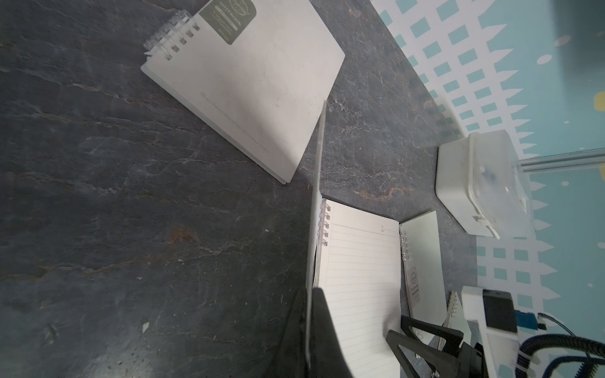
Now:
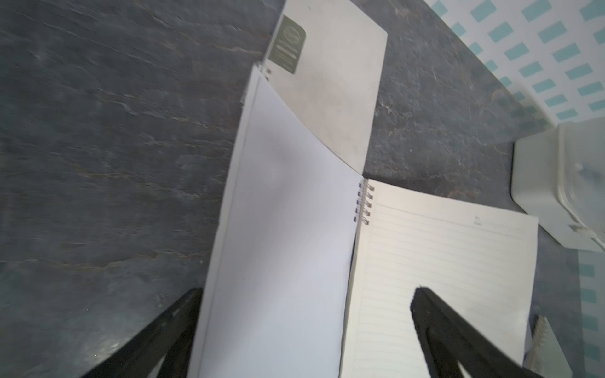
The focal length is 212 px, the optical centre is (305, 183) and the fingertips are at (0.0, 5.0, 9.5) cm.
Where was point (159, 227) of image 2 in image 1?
[51, 234]
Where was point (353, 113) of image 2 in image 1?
[295, 115]
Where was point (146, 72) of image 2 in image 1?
[27, 14]
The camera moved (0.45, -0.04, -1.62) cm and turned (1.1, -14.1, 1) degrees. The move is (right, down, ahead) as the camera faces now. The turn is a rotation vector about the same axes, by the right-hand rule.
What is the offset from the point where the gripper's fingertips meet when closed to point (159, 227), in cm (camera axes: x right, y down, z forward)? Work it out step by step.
Match in image 1: (51, 234)
Lens distortion: small
Corrected for the turn = (51, 234) rotated by (-1.1, 14.1, -1) degrees = (151, 230)
Shift in x = 151 − 159 = -8 px, too small to triangulate
Depth ≈ 17.1 cm
Right of the camera ≈ -11.8 cm
Down from the camera ≈ 3.3 cm
Offset = (right, down, depth) − fingertips = (-11.8, 3.3, 17.1) − (0.0, 5.0, 9.5) = (-11.8, -1.7, 7.6) cm
Is that point where the fingertips would close? no
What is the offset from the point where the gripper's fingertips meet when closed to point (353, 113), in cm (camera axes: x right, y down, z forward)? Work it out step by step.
Match in image 1: (295, 115)
Lens distortion: small
Corrected for the turn = (295, 115) rotated by (-1.1, 14.1, -1) degrees = (346, 118)
Shift in x = 346 − 353 = -7 px, too small to triangulate
Depth ≈ 27.0 cm
Right of the camera ≈ 6.1 cm
Down from the camera ≈ -8.3 cm
Offset = (right, down, depth) − fingertips = (6.1, -8.3, 27.0) − (0.0, 5.0, 9.5) = (6.1, -13.3, 17.5) cm
Is that point where the fingertips would close? no
